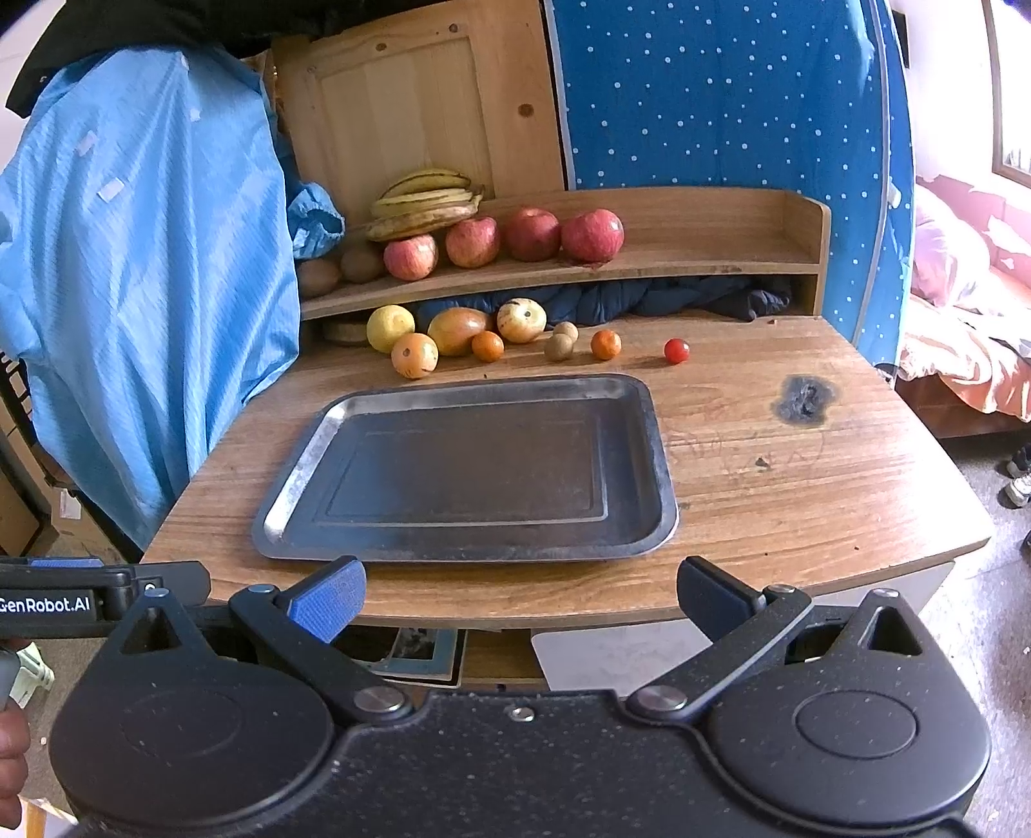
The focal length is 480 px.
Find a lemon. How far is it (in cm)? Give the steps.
Location: (388, 324)
Edges: (369, 343), (406, 310)
Size in the image = √((406 − 369)² + (343 − 310)²) = 50 px
Real size ≈ 5.5 cm
Depth = focal length × real size ÷ size in the image = 480 × 5.5 ÷ 50 = 52.8 cm
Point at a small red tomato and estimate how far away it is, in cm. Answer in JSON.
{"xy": [678, 350], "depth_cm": 42.7}
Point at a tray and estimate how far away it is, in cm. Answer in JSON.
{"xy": [513, 469], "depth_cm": 35.1}
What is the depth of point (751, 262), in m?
0.460
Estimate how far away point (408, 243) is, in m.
0.492
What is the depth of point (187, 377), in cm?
38.5
